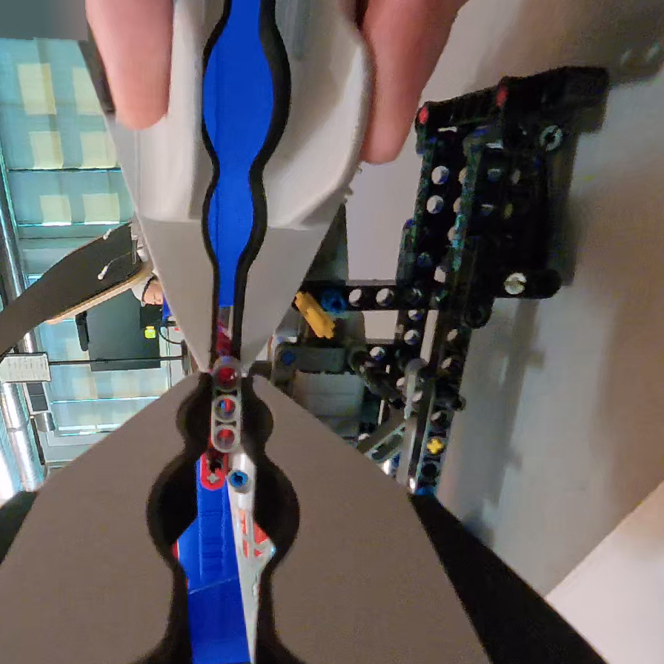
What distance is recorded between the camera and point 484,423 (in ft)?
0.67

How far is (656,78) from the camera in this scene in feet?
0.48

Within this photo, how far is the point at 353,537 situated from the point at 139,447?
4.1cm

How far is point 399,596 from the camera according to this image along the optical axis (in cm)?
7.6

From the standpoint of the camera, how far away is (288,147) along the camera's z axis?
14.6 centimetres

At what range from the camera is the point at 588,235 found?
6.42 inches

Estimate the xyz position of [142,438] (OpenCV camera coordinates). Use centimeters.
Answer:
(-3.5, 2.0, 10.4)

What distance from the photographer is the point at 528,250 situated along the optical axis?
17.0 centimetres

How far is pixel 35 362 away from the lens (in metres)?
3.62

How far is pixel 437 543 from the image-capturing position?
87mm

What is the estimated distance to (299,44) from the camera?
143 millimetres

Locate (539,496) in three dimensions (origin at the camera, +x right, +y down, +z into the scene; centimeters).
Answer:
(5.7, 4.8, 17.5)

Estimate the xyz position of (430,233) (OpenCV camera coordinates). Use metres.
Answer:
(0.025, -0.024, 0.180)
